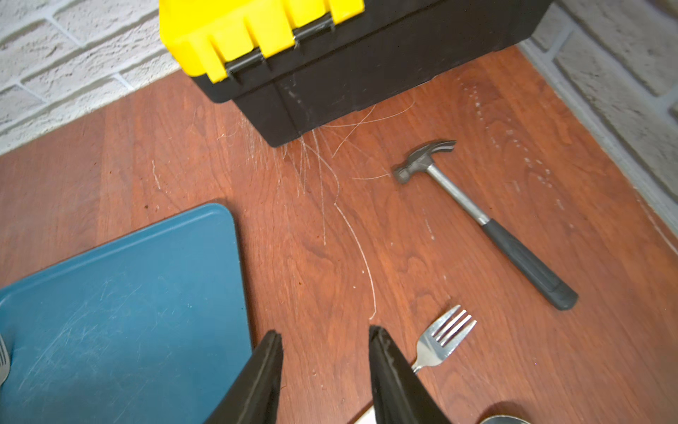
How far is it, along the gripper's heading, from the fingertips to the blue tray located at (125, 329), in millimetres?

120

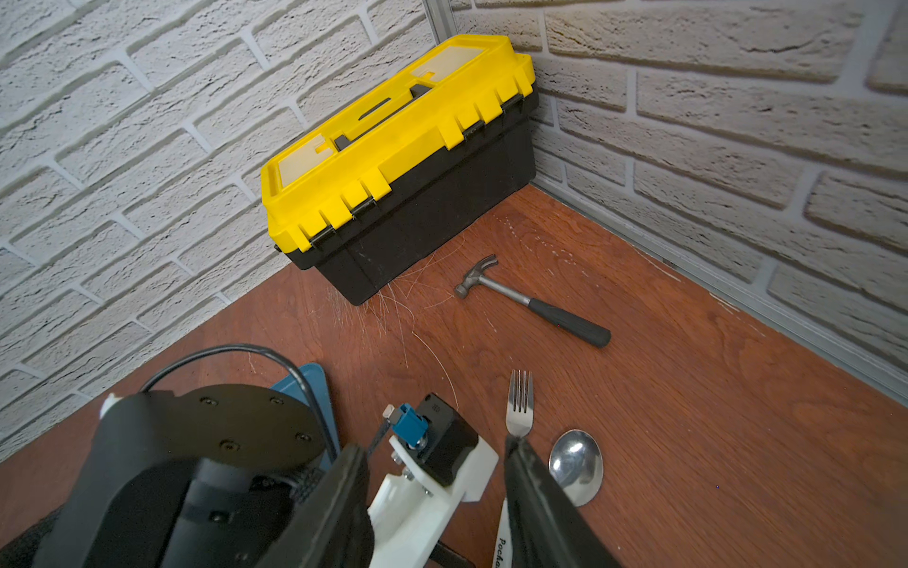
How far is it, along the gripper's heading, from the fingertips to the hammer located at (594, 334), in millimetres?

179

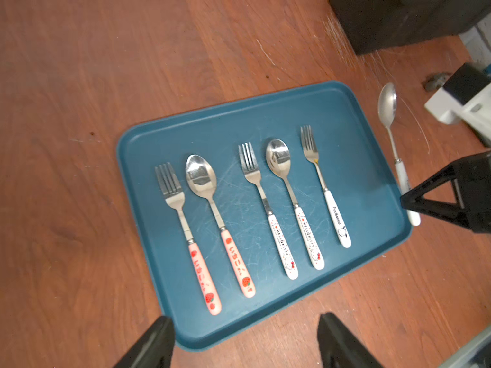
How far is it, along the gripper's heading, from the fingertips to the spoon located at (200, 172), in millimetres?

195

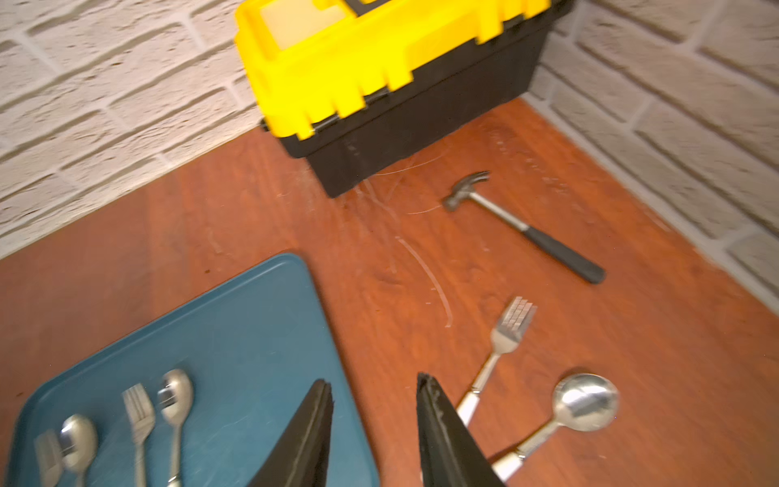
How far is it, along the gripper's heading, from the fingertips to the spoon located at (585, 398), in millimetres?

95

